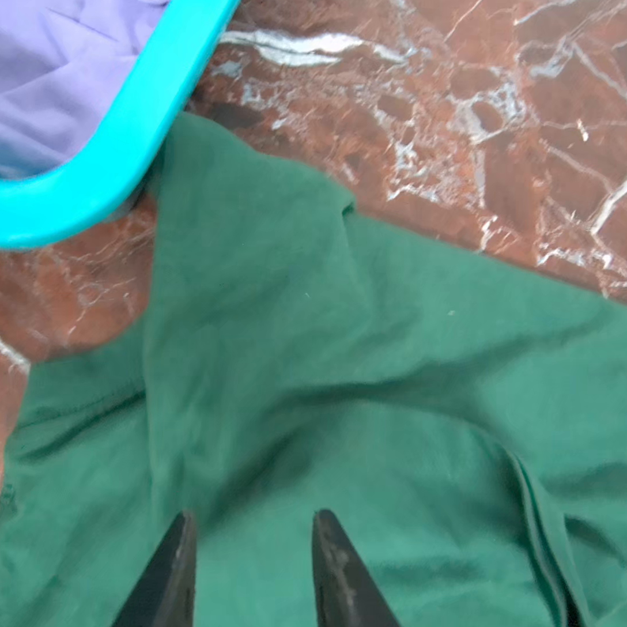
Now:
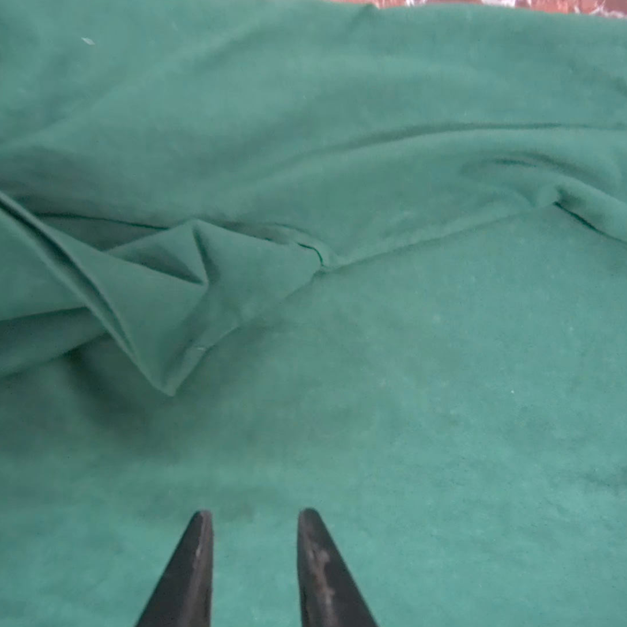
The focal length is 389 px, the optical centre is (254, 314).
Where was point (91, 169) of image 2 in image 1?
[434, 435]
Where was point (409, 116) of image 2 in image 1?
out of view
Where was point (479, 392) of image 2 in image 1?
out of view
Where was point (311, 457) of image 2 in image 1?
out of view
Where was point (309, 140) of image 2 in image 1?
[624, 458]
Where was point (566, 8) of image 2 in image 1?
out of view
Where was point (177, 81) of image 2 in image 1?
[520, 367]
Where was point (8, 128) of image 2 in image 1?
[371, 375]
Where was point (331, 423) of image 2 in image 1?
out of view
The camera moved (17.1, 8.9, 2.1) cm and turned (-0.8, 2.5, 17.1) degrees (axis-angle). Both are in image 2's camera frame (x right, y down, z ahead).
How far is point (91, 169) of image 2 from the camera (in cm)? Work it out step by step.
Same point in image 1: (434, 435)
Lens distortion: small, but non-square pixels can throw off triangulation
Estimated depth ~ 18.0 cm
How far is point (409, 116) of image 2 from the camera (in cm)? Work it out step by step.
Same point in image 1: out of view, so can't triangulate
Estimated depth ~ 20.0 cm
